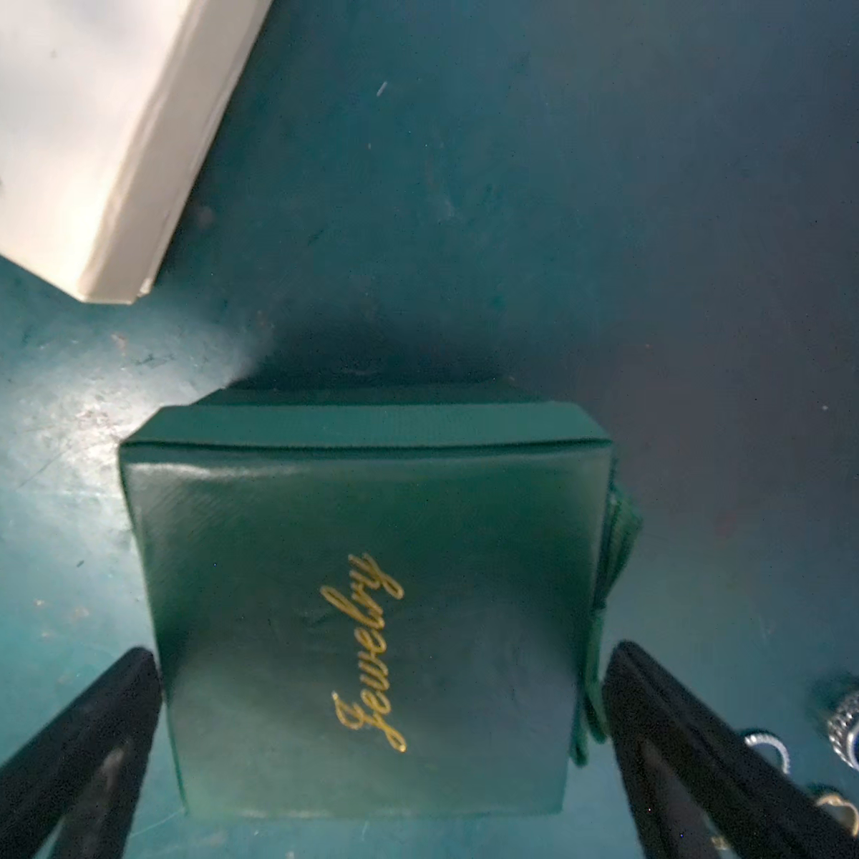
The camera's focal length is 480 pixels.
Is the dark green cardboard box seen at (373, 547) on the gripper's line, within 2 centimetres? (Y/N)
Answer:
N
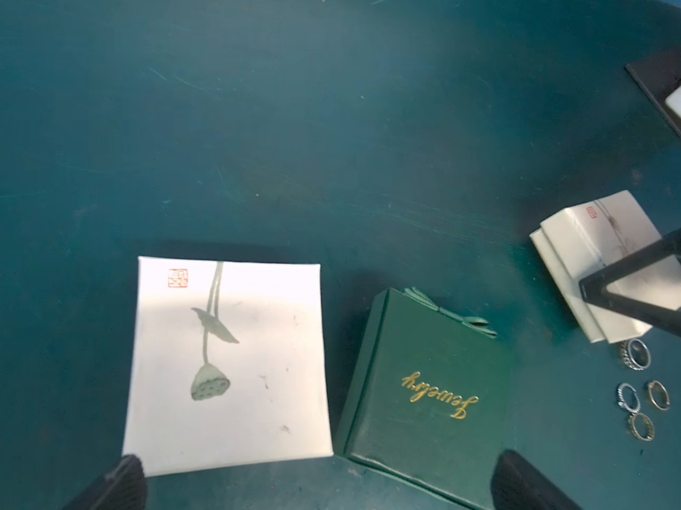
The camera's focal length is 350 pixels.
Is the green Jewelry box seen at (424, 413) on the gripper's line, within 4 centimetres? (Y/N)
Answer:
N
